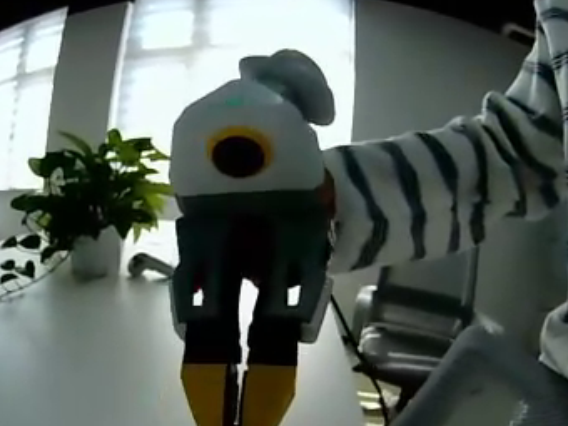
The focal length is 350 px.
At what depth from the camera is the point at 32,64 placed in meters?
2.594

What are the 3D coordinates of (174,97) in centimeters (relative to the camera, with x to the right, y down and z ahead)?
(-78.2, -90.6, 250.2)

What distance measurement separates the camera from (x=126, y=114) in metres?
2.515

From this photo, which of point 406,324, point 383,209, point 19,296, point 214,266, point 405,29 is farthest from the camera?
point 405,29

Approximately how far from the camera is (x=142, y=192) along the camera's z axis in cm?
76.8

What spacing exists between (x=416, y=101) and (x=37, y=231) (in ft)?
8.009

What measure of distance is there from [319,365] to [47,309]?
18.91 inches

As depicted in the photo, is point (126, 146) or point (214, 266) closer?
point (214, 266)

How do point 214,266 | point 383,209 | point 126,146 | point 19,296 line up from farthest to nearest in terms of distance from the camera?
point 126,146, point 19,296, point 383,209, point 214,266

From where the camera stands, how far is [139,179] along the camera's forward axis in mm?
766

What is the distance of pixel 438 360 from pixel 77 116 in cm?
288.6

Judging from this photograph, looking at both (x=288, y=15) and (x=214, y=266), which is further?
(x=288, y=15)

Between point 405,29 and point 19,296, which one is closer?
point 19,296

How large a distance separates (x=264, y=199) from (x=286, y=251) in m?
0.028

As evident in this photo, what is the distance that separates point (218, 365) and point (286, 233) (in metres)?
0.075

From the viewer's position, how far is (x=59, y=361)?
0.356 metres

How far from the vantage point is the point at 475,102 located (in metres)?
2.332

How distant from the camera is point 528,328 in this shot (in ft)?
7.165

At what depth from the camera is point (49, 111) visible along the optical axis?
2.443m

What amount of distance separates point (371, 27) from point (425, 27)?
441 millimetres

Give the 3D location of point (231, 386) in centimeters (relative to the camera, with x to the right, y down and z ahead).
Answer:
(-2.0, 7.0, 13.0)

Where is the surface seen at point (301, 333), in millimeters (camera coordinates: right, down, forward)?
(8, 52, 148)

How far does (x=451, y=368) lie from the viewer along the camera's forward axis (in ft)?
0.923
